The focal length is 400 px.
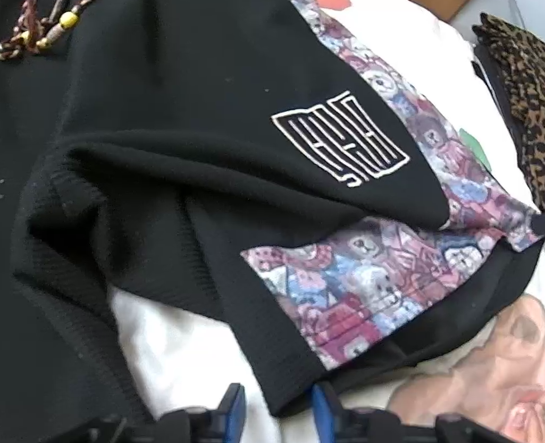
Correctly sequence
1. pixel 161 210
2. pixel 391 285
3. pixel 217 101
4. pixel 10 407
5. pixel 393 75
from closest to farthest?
pixel 10 407 < pixel 161 210 < pixel 391 285 < pixel 217 101 < pixel 393 75

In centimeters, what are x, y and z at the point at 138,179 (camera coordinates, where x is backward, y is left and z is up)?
(-17.8, 6.3, 2.2)

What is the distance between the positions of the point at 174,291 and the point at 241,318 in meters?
0.034

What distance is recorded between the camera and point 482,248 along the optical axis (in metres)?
0.267

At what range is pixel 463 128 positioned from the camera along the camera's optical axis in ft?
1.200

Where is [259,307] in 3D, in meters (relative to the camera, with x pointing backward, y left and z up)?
(-0.179, 0.006, -0.040)

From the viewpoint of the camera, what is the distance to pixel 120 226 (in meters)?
0.171

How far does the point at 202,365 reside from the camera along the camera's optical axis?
165 mm

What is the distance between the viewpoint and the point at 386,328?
0.199 metres

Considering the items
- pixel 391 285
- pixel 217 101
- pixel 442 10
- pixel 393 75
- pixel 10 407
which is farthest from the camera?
pixel 442 10

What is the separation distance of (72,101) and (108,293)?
0.106 meters

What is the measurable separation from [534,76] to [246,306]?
1.457ft

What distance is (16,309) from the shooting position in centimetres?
14.9

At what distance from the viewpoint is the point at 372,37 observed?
0.394 m

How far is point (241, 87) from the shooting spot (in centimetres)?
25.9

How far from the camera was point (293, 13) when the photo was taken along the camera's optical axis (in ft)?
1.055

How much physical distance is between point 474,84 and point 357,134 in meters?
0.271

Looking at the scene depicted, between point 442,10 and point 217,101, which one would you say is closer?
point 217,101

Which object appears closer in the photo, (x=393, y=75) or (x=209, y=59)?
(x=209, y=59)

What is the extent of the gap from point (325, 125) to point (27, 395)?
0.238 m

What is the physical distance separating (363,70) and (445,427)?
307 millimetres

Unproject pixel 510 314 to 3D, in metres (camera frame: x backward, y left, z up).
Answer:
(-0.253, -0.182, -0.062)

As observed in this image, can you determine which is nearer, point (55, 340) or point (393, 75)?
point (55, 340)
